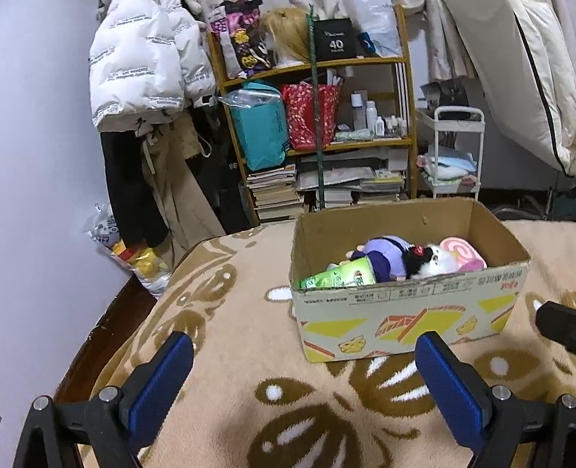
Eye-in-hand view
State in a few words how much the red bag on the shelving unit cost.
Can't tell from the photo.
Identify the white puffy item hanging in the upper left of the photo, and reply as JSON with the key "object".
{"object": "jacket"}
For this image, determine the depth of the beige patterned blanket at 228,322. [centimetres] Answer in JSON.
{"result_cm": 36.6}
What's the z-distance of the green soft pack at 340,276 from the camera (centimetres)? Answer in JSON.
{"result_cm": 26.1}
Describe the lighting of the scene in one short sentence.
The scene is evenly lit with soft light.
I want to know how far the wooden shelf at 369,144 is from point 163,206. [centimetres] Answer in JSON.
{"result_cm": 82.5}
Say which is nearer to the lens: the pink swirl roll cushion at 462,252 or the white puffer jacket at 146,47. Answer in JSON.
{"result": "pink swirl roll cushion"}
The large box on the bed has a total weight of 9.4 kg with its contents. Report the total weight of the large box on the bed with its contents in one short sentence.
The box and its contents weigh 9.4 kg.
